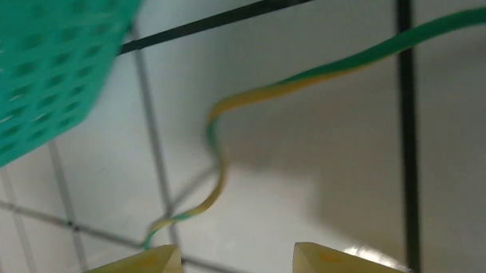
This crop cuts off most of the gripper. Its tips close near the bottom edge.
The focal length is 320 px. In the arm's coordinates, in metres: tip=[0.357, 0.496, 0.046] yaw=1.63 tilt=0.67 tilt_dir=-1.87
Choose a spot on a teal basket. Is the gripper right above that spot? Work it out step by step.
Teal basket: pixel (54, 10)
Spot straight below the gripper: (279, 224)
Offset right in the image: about -0.048 m
Offset up in the image: about 0.073 m
Image right, in the arm's axes = (cos(yaw), sin(yaw)) = (cos(1.63), sin(1.63)) = (-0.059, 0.998)
Image up, in the arm's axes = (-sin(yaw), cos(yaw)) = (-0.998, -0.059)
Move = offset right * image right + offset up * image up = -0.048 * (-0.059, 0.998) + 0.073 * (-0.998, -0.059) = (-0.070, -0.052) m
Target = tip + move = (0.357, 0.496) + (-0.070, -0.052) = (0.287, 0.444) m
Length of the move = sqrt((-0.070)^2 + (-0.052)^2) = 0.087 m
Lined up (within 0.02 m)? 0.087 >= 0.02, so no
